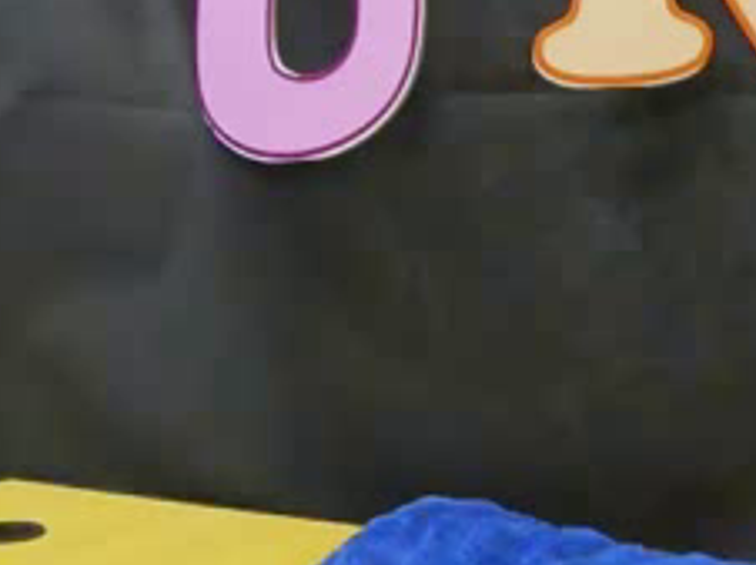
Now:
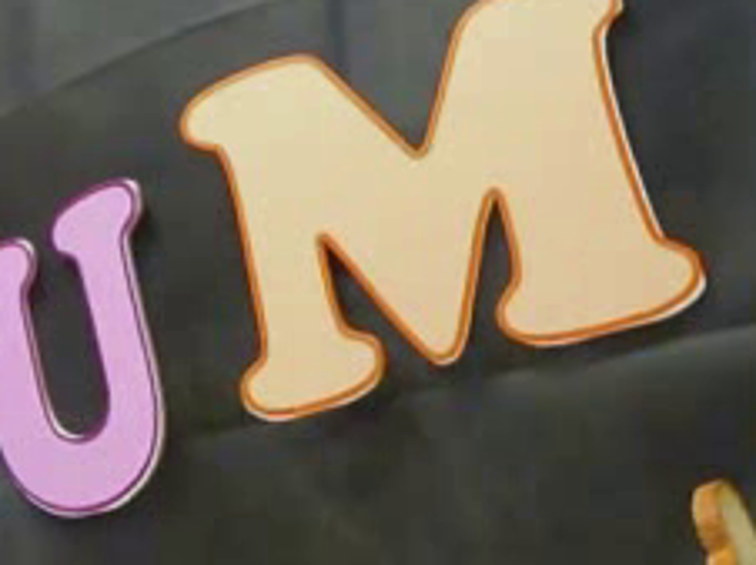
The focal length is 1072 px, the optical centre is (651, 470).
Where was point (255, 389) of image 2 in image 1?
[550, 49]
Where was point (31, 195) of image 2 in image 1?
out of view
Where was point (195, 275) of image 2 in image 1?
out of view
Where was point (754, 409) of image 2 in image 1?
out of view
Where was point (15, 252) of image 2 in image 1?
out of view
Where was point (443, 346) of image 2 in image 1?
out of view
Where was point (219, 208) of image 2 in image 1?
out of view
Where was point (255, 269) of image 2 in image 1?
out of view
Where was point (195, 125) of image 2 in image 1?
out of view
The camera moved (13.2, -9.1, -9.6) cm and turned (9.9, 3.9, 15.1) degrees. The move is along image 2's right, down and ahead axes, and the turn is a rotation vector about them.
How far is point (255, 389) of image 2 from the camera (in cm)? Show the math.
Same point in image 1: (550, 49)
Lens distortion: too large to triangulate
Estimated depth: about 83.3 cm
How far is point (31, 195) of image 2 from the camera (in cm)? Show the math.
Same point in image 1: out of view, so can't triangulate
Estimated depth: about 90.1 cm
